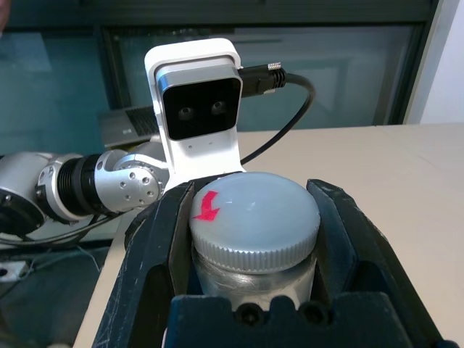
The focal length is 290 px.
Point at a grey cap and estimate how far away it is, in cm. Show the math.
Pixel: (255, 220)
Endpoints: (190, 222), (319, 222)
Size in the image = 319 - 190 = 129 px
Actual size ~ 4.8 cm
Distance = focal length * actual size / size in the image = 290 * 4.8 / 129 = 10.8 cm
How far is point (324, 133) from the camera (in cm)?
73.4
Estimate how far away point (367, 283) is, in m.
0.081
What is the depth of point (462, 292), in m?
0.307
